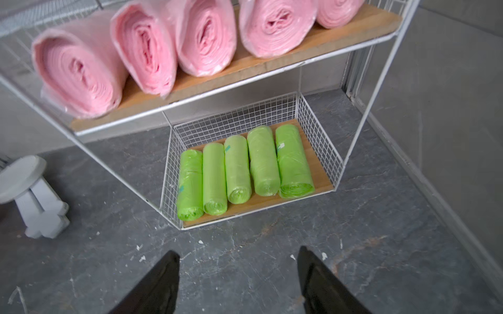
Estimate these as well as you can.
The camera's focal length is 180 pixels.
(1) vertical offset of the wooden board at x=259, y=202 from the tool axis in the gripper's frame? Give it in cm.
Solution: The up/down move of the end effector in its own frame that lines it up with the wooden board at x=259, y=202 is 13.2 centimetres down.
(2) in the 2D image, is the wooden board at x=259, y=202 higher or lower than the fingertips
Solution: In the 2D image, the wooden board at x=259, y=202 appears higher than the fingertips.
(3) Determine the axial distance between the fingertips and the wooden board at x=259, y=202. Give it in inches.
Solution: Only counting the approach direction, the wooden board at x=259, y=202 is forward of the fingertip plane by 7.9 inches.
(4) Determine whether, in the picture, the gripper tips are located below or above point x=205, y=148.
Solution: The gripper tips appear below point x=205, y=148 in the picture.
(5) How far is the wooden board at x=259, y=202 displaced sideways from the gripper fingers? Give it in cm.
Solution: The sideways correction needed to align the end effector with the wooden board at x=259, y=202 is 3.0 centimetres to the right.
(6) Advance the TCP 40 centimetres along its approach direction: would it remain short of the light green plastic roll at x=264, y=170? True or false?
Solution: false
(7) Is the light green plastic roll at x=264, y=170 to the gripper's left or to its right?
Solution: In this image, the light green plastic roll at x=264, y=170 sits on the gripper's right.
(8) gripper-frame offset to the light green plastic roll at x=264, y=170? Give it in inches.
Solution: Using the gripper's own axes, the move from the fingertips to the light green plastic roll at x=264, y=170 is 1.4 inches to the right, 2.8 inches down and 8.1 inches forward.
